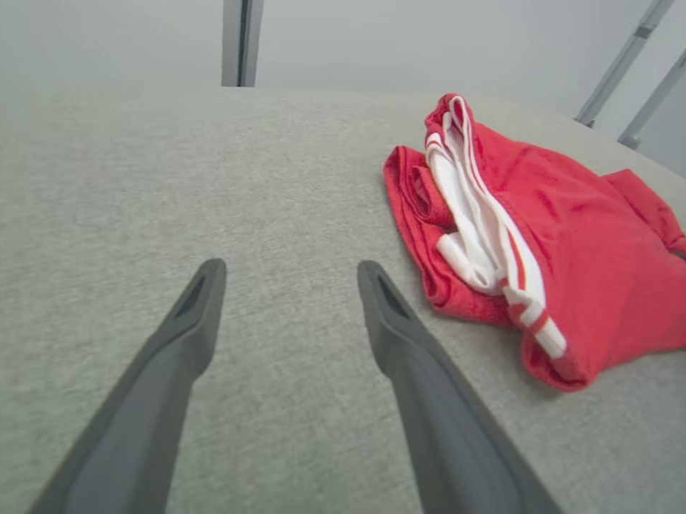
Tell me: the spot at (304, 453) or the spot at (577, 400), which is nearer the camera?
1) the spot at (577, 400)
2) the spot at (304, 453)
-> 2
the camera and the spot at (404, 132) less than 10 centimeters apart?
1) Yes
2) No
-> 2
Tell me if the spot at (18, 222) is beyond 6 centimeters from the camera.
1) No
2) Yes
-> 2
Which of the spot at (33, 209) and the spot at (593, 180) is at the greater distance from the camera?
1) the spot at (33, 209)
2) the spot at (593, 180)
-> 2
What's the camera depth reading for the spot at (361, 362)?
1) 28 centimeters
2) 7 centimeters
3) 14 centimeters
-> 3
How far are the spot at (593, 180) and the spot at (33, 209) from each other?
1) 107 centimeters
2) 33 centimeters
3) 18 centimeters
4) 60 centimeters
-> 2
